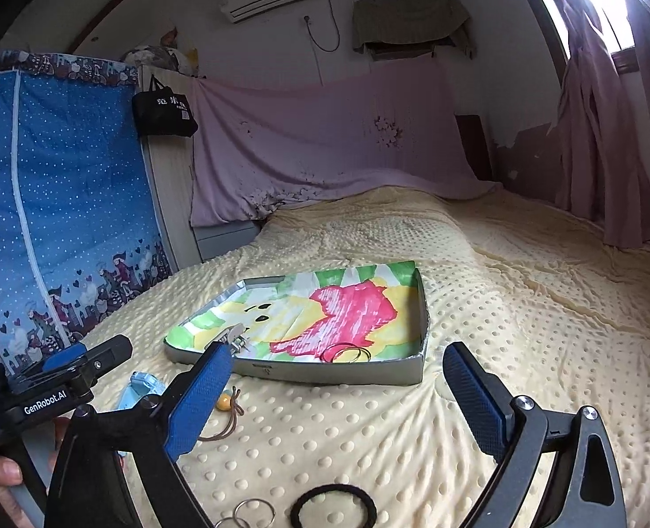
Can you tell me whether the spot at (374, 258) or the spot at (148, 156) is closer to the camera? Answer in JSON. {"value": "spot at (374, 258)"}
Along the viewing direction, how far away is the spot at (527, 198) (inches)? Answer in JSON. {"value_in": 41.5}
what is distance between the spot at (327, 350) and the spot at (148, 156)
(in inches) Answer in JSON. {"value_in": 57.9}
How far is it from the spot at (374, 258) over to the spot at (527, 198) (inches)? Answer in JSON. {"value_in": 41.8}
